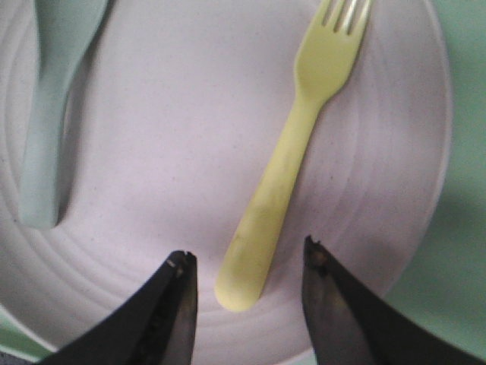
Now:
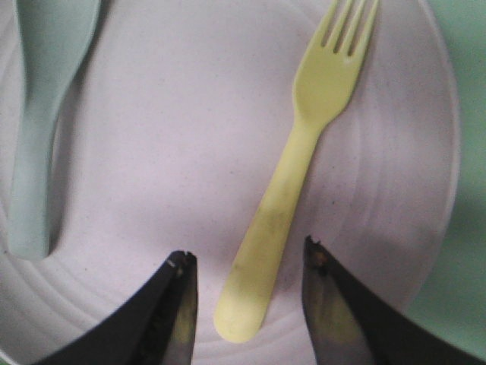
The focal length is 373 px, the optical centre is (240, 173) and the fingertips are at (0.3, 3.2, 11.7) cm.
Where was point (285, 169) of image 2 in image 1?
[285, 143]
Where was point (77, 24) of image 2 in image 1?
[89, 1]
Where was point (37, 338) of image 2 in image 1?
[43, 304]
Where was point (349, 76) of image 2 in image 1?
[348, 53]
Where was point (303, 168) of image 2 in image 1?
[303, 142]
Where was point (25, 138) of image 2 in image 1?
[38, 108]
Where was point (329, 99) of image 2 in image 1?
[329, 75]
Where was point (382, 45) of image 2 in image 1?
[380, 25]
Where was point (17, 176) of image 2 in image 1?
[29, 145]
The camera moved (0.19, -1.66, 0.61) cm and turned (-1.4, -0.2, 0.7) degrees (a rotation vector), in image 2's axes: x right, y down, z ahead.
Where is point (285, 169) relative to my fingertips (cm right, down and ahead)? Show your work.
Match in image 1: (285, 143)
Lens distortion: small
With the camera's turn undone = (285, 143) rotated by (1.4, 0.2, -0.7) degrees = (286, 133)
Parallax in y = 133 - 169 = -36 px
Pixels from centre = 133 - 173 = -40 px
Depth = (focal length * move down - pixels from centre * move ahead) / parallax = (373 * (-1.66) - (-40) * 0.61) / (-36) = (-619.18 - (-24.4)) / (-36) = -594.78 / (-36) = 16.5 cm
Right of the camera = (x - centre x) * depth / focal length = (285 - 240) * 16.5 / 373 = 2.0 cm
Down from the camera = (y - centre y) * depth / focal length = (169 - 173) * 16.5 / 373 = -0.2 cm
Offset = (right, down, depth) - fingertips = (2.0, -0.2, 16.5) - (0.3, 3.2, 11.7) = (1.7, -3.4, 4.8) cm
Between the fingers? no
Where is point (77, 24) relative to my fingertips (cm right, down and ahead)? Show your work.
Match in image 1: (89, 1)
Lens distortion: small
With the camera's turn undone = (89, 1) rotated by (1.4, 0.2, -0.7) degrees = (87, -8)
Parallax in y = -8 - 24 = -32 px
Pixels from centre = -8 - 173 = -181 px
Depth = (focal length * move down - pixels from centre * move ahead) / parallax = (373 * (-1.66) - (-181) * 0.61) / (-32) = (-619.18 - (-110.41)) / (-32) = -508.77 / (-32) = 15.9 cm
Right of the camera = (x - centre x) * depth / focal length = (77 - 240) * 15.9 / 373 = -6.9 cm
Down from the camera = (y - centre y) * depth / focal length = (24 - 173) * 15.9 / 373 = -6.4 cm
Offset = (right, down, depth) - fingertips = (-6.9, -6.4, 15.9) - (0.3, 3.2, 11.7) = (-7.2, -9.6, 4.2) cm
Between the fingers? no
